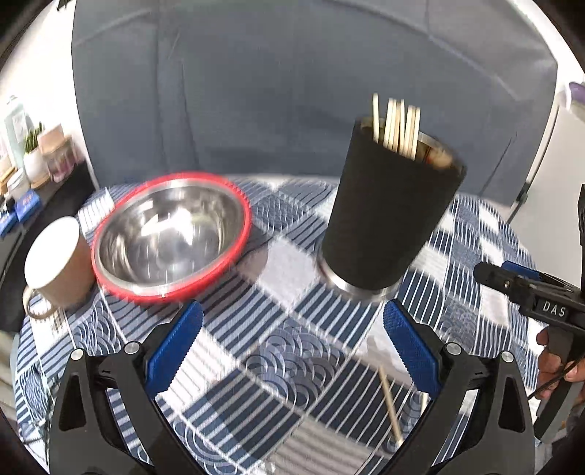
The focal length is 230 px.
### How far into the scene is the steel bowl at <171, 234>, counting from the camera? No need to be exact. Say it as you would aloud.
Twenty-five centimetres.

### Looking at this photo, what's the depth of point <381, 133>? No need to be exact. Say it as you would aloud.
Nineteen centimetres.

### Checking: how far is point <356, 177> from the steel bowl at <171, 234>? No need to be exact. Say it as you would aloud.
Twenty-two centimetres.

